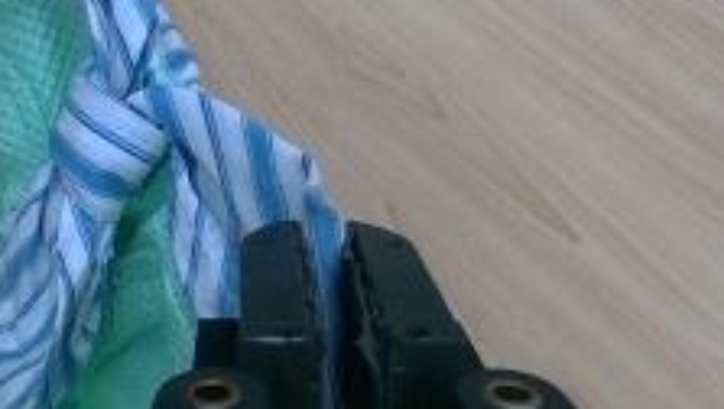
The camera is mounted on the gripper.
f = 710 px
I want to know how far the striped cloth located at (313, 228) is from the camera. It may not be in the frame, in which case answer not visible.

The striped cloth located at (313, 228) sits about 9.2 cm away.

Depth of pixel (206, 391) from the viewer?

Somewhere near 6.6 cm.

Quick one: depth of pixel (615, 206)?

That's 29.9 cm.

Where in the image do you see a knot, and how far from the camera (in centimetres)? It may not be in the frame, in which case answer not visible.

(112, 124), 9.8 cm

